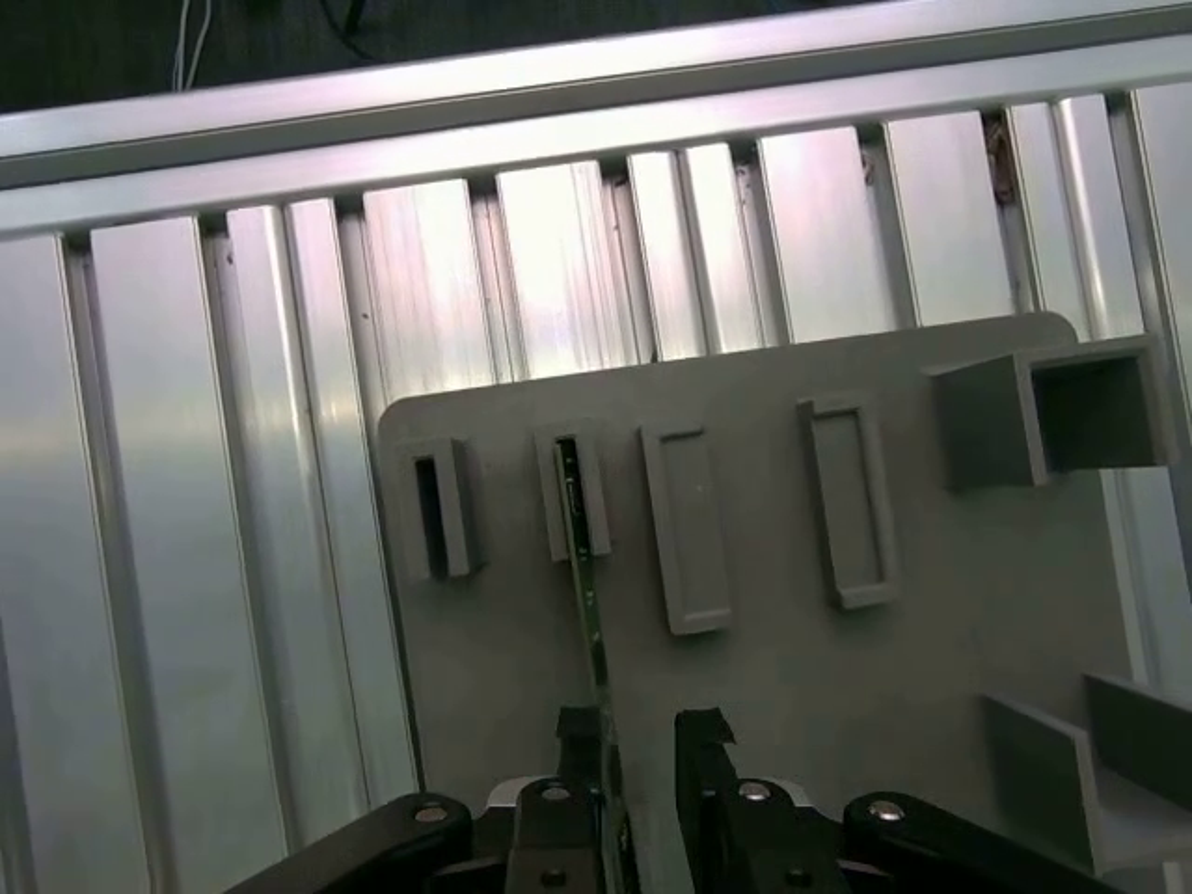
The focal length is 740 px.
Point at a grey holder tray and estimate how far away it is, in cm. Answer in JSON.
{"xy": [850, 539], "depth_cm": 20.3}
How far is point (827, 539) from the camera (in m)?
0.204
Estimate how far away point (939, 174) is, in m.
0.224
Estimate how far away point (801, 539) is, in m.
0.210
